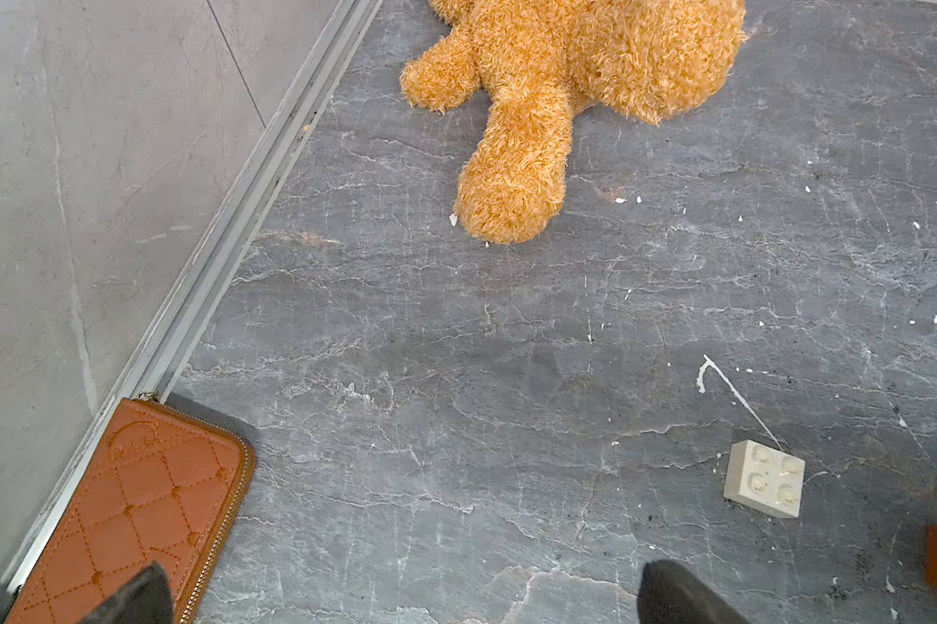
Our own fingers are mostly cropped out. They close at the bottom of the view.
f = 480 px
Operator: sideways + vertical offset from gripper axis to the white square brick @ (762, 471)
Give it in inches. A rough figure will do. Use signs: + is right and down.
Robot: 8, 4
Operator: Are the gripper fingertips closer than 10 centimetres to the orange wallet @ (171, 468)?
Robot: no
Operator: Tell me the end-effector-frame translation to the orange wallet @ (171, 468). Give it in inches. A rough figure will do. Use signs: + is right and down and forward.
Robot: -6, 5, 7
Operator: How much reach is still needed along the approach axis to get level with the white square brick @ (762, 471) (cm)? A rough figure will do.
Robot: 15
